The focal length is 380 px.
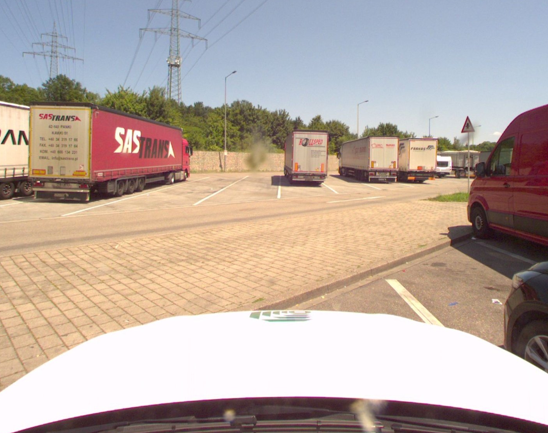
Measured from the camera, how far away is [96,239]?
8.04m

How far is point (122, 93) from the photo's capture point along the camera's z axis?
42.3 meters

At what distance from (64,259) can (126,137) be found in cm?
1361

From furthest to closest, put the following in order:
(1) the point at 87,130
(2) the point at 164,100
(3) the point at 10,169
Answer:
1. (2) the point at 164,100
2. (3) the point at 10,169
3. (1) the point at 87,130

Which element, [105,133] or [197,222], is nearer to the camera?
[197,222]

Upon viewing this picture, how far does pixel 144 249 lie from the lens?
6.56 meters

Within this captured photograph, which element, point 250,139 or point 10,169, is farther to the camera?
point 250,139

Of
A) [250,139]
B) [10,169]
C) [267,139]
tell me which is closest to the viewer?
[10,169]

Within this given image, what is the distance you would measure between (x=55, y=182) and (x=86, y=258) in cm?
1201

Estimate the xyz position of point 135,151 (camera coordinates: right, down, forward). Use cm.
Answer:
(-719, -336, 1924)

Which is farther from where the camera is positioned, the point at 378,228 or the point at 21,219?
the point at 21,219

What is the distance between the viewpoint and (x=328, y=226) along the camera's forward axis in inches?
354

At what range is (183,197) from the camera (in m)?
18.4

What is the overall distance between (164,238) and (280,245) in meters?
2.26

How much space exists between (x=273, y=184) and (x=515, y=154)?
2263 centimetres

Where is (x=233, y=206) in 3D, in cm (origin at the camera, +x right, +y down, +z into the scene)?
(-158, -40, 1477)

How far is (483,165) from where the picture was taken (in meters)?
7.74

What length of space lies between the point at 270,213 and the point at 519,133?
745 centimetres

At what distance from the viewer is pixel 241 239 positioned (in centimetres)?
737

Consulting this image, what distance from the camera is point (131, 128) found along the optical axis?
1860cm

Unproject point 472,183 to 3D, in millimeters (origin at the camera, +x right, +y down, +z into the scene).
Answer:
(4458, -751, 8452)

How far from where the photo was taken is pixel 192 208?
1442 centimetres

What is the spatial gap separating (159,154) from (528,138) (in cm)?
2020
